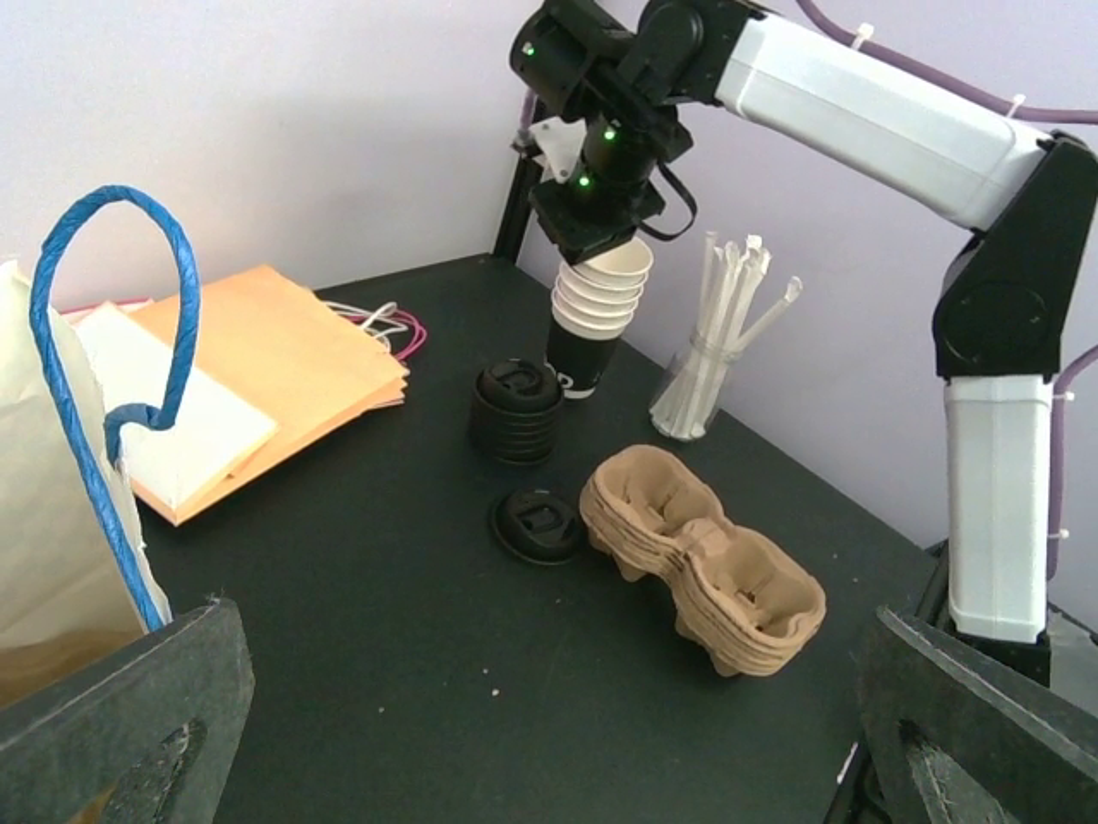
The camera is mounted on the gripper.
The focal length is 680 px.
[request] Locate a single black lid and estimate the distance from the camera (cm).
[reply] 539,524, 59 cm
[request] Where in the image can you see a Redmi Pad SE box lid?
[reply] No Redmi Pad SE box lid in view.
